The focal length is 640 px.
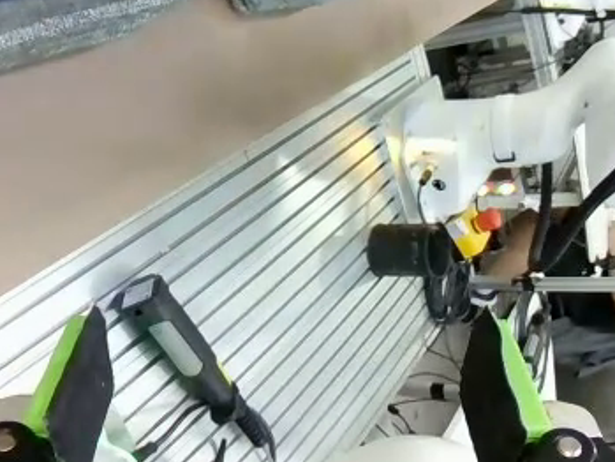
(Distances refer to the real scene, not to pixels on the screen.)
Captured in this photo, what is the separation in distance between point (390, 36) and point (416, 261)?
34.8 cm

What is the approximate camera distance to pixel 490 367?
0.130 m

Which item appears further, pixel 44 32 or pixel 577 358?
pixel 577 358

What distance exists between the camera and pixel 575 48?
200.6 cm

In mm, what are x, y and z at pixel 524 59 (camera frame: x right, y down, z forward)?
(741, -565, 2031)

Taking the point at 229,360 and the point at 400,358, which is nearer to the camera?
the point at 229,360

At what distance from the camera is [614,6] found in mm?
1761

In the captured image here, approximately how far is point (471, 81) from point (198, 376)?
2.001 meters

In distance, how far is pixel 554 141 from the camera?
2.952ft

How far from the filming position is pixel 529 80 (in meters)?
2.006

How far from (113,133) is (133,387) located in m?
0.275

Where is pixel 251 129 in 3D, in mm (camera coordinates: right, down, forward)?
(-45, -82, 515)

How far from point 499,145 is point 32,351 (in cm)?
71.8

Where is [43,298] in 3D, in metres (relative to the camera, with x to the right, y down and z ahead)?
(-0.226, 0.062, 0.518)

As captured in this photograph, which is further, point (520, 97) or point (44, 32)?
point (520, 97)

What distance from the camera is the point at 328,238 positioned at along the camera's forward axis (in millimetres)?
859

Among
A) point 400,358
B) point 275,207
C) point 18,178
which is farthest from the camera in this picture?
point 400,358

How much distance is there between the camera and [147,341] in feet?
1.952

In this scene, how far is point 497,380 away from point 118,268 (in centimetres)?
50.9

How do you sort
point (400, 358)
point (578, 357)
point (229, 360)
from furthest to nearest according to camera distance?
point (578, 357), point (400, 358), point (229, 360)

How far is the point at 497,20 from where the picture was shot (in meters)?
1.884

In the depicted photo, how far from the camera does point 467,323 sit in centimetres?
119.7

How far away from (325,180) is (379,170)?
15.4 centimetres
